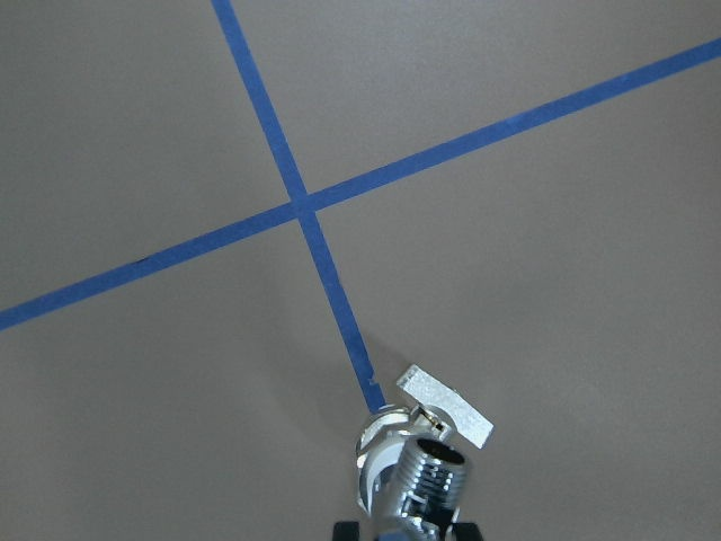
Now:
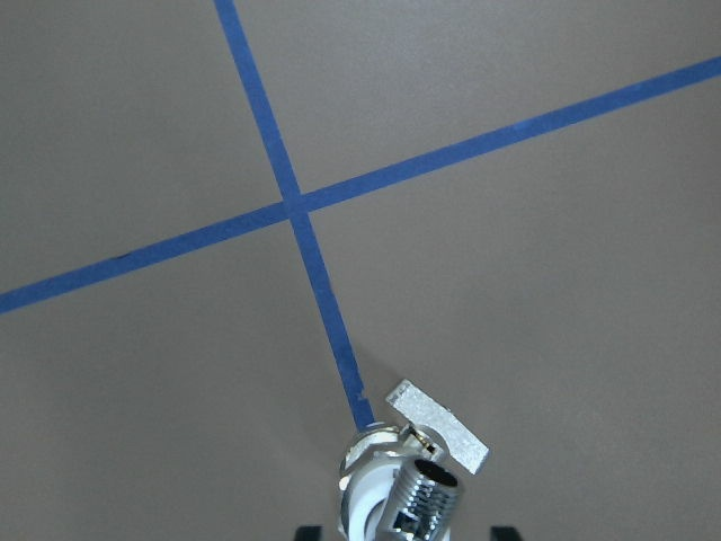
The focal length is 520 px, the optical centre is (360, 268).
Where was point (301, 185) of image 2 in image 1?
[307, 186]
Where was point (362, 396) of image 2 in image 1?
[373, 381]
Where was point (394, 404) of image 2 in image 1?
[404, 387]
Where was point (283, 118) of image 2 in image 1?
[287, 123]
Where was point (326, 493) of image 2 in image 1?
[343, 472]
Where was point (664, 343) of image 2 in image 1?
[655, 320]
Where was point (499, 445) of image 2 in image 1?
[503, 421]
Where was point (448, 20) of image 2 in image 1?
[441, 21]
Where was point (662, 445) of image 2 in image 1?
[656, 416]
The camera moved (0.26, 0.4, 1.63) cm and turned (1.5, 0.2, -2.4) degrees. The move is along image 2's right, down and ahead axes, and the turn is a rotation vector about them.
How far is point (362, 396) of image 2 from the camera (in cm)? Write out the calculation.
In image 1: (373, 381)
Lens distortion: small
Corrected for the turn = (373, 381) rotated by (-1.5, -0.2, 2.4) degrees = (366, 396)
Parallax in x = 366 - 362 = 4 px, too small to triangulate
Depth: about 26.5 cm
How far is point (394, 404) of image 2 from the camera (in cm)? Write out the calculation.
In image 1: (404, 387)
Lens distortion: small
Corrected for the turn = (404, 387) rotated by (-1.5, -0.2, 2.4) degrees = (397, 403)
Parallax in x = 397 - 394 = 3 px, too small to triangulate
Depth: about 22.4 cm
